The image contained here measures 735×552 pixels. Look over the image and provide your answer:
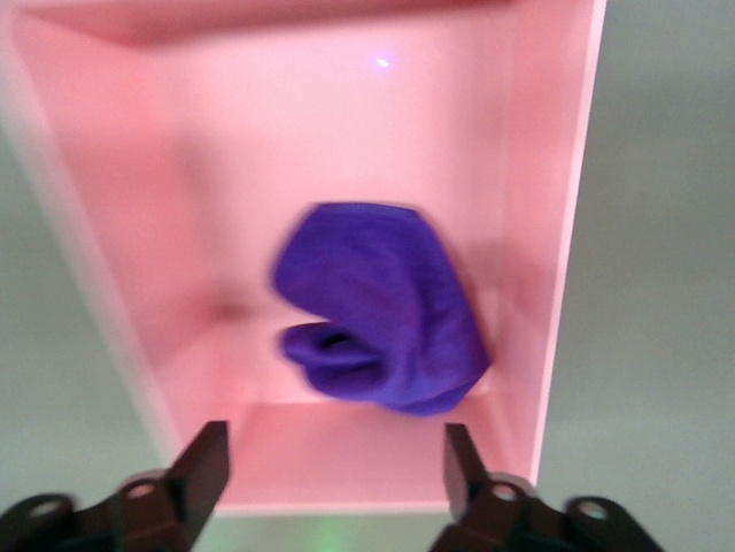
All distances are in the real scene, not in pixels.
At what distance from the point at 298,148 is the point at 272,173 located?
25 millimetres

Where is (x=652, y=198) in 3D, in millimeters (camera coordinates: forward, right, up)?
(300, 192, 54)

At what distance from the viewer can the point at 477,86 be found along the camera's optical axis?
270mm

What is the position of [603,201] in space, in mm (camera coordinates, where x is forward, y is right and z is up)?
(302, 160, 52)

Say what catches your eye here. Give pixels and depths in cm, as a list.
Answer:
- cloth (384, 306): 29.6 cm

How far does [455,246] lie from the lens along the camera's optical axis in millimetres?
324

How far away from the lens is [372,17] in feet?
0.830

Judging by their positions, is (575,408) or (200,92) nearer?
(200,92)

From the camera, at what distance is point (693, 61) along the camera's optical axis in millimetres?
259

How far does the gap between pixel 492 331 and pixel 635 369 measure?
13.0 cm

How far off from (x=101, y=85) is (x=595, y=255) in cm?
33.0

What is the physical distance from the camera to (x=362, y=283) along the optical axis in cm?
30.8

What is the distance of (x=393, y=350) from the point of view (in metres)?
0.289

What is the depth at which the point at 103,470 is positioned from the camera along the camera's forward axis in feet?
1.524

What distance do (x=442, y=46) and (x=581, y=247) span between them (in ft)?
0.556

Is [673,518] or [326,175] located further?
[673,518]

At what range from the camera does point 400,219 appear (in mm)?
310

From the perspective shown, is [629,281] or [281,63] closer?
[281,63]
